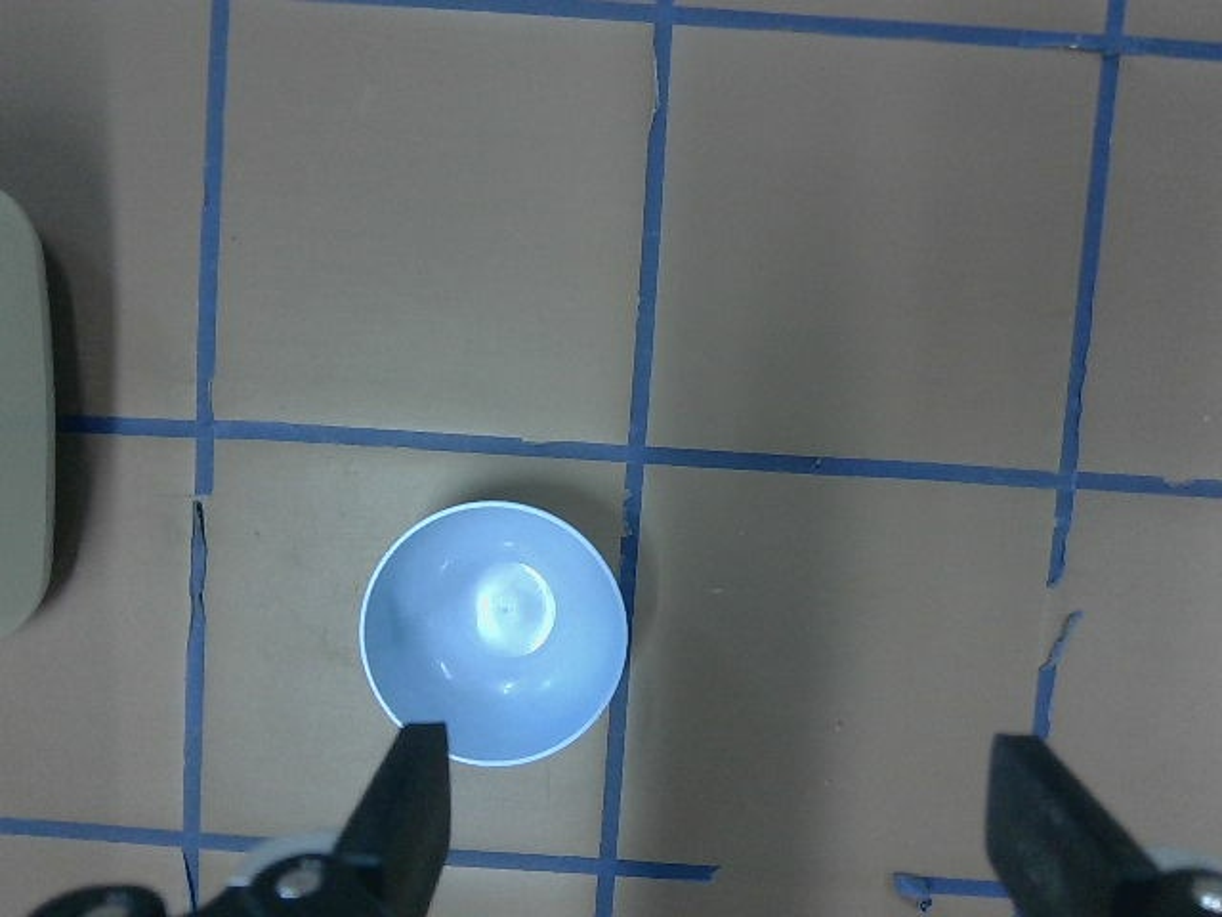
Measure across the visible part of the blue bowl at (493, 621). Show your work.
Actual size ≈ 14.0 cm
Edges: (382, 562), (608, 701)
Size in pixels = sqrt((608 - 382)^2 + (701 - 562)^2) = 265 px
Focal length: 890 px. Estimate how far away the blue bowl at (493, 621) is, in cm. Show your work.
Depth = focal length * actual size / size in pixels = 890 * 14.0 / 265 = 47.0 cm
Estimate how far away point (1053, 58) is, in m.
0.479
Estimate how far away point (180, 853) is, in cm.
52.2
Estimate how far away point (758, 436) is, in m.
0.498
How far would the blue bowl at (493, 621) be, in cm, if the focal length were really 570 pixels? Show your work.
Depth = focal length * actual size / size in pixels = 570 * 14.0 / 265 = 30.1 cm
